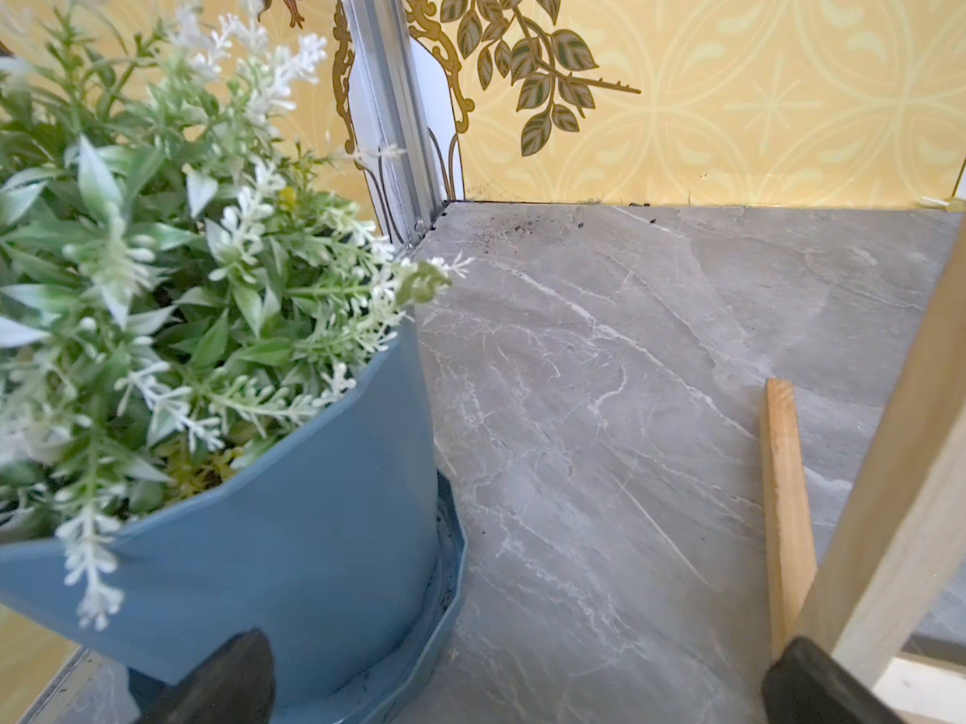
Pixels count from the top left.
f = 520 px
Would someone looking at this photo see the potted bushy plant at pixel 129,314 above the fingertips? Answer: Yes.
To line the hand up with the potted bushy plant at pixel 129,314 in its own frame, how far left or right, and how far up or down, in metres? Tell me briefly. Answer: Go 0.08 metres left and 0.05 metres up.
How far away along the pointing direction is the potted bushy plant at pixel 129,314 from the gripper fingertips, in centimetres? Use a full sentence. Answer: Counting only the direction the gripper points, the potted bushy plant at pixel 129,314 is ahead of the jaw tips by 5 centimetres.
